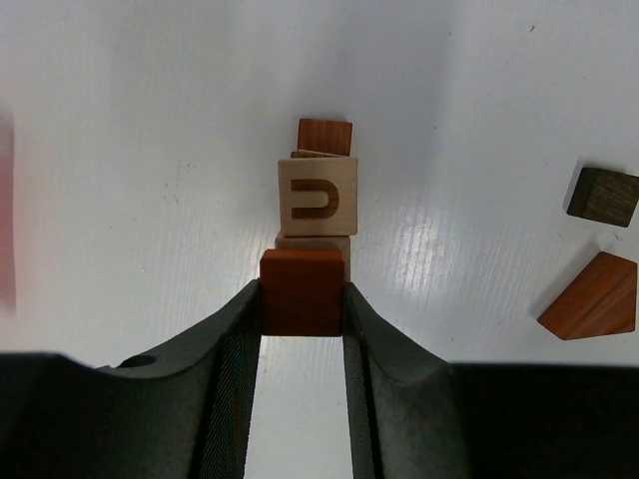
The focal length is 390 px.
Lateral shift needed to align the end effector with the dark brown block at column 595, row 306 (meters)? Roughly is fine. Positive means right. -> 0.17
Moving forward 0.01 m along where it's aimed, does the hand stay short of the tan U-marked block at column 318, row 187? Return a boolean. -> true
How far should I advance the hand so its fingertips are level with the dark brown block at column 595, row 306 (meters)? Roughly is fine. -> 0.03
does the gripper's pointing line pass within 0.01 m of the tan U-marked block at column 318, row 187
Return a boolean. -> false
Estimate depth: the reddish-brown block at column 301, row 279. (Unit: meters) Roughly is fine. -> 0.14
